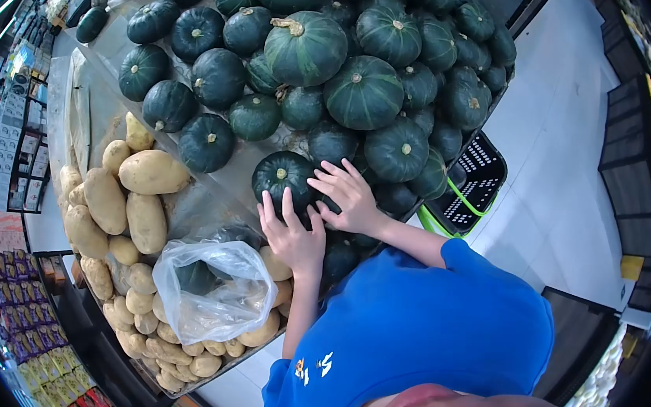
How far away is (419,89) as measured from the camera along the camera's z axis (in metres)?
0.327

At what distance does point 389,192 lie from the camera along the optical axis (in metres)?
0.445

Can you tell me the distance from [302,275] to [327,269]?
0.195 feet

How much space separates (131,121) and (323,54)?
1.181 feet

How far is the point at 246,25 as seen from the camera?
26.6cm

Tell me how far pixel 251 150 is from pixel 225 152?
77mm

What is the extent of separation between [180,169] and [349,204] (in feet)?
0.938

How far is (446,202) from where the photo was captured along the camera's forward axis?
1270 mm

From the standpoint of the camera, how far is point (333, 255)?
41.2 centimetres

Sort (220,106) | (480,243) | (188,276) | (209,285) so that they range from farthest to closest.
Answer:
(480,243) > (209,285) > (188,276) > (220,106)

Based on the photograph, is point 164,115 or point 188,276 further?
point 188,276

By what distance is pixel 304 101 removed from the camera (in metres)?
0.328

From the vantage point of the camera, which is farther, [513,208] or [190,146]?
[513,208]

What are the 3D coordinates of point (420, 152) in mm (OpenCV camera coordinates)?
(145, -74, 340)

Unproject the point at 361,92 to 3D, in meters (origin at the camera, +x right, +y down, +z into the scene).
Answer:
(0.046, -0.136, 0.274)

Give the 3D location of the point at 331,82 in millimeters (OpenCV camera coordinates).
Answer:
(9, -163, 297)

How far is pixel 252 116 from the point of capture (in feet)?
1.057

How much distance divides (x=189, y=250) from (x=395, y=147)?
32.2 cm

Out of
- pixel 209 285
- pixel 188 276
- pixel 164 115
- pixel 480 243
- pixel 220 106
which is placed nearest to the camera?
pixel 164 115

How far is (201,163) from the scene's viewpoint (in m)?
0.315

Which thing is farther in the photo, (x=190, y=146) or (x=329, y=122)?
(x=329, y=122)

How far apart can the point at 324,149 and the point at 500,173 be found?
1.139 m

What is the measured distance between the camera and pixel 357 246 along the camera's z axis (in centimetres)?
45.6
